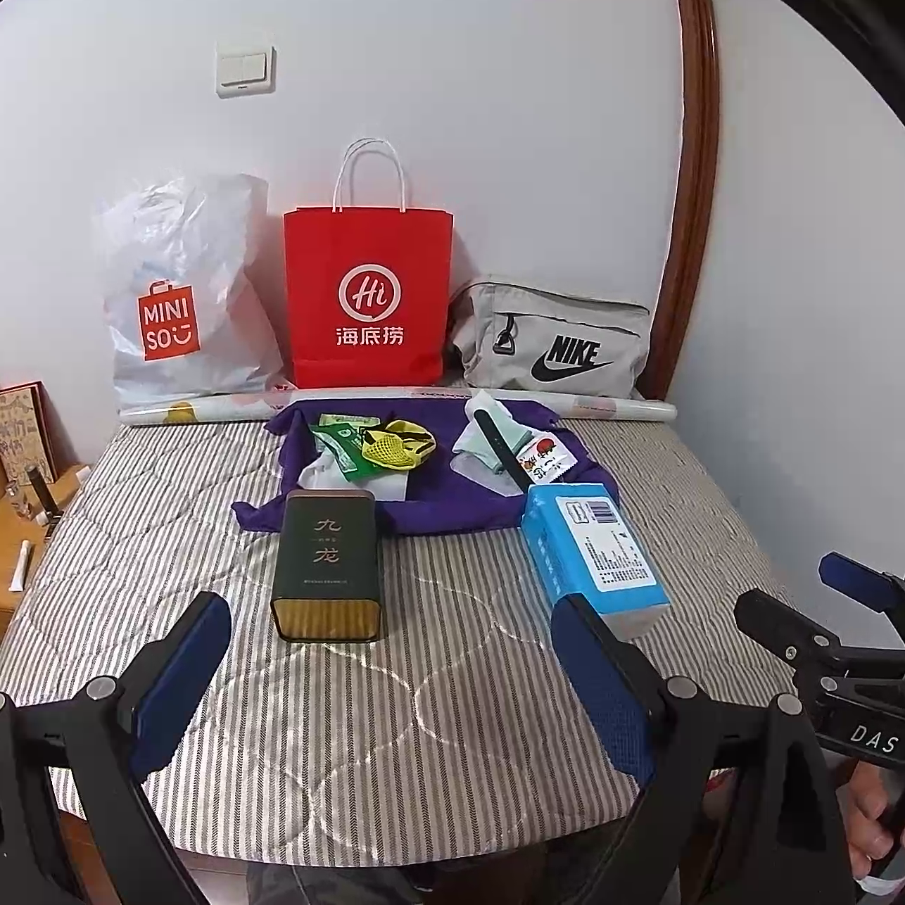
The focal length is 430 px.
**Do you have the red paper bag in sight?**
Yes.

**Find the grey Nike bag and give the pixel. Don't guess: give N/A if it isn't shown.**
(x=554, y=343)

**Point to a purple cloth, then give the depth in m. Don't guess: give N/A if it isn't shown.**
(x=441, y=508), 0.413 m

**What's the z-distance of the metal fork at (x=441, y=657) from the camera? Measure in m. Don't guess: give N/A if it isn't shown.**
N/A

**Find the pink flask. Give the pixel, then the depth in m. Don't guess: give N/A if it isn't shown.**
N/A

**Point to a paper roll, then give the depth in m. Don't guess: give N/A if it isn't shown.**
(x=387, y=394), 0.571 m

